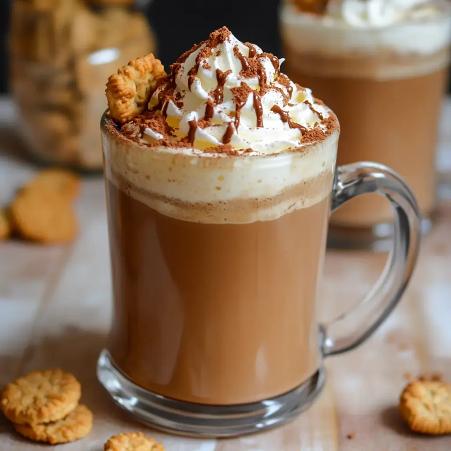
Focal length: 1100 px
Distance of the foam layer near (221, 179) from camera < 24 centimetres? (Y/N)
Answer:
N
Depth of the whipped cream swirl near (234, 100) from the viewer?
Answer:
roughly 37.9 centimetres
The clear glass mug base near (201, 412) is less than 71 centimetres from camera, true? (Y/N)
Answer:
Y
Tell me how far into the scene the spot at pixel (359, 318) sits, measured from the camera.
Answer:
roughly 44.0 centimetres
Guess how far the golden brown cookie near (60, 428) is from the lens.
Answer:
roughly 40.3 centimetres
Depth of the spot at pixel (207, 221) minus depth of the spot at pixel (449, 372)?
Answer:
roughly -7.9 centimetres
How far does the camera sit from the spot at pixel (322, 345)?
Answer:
roughly 43.7 centimetres
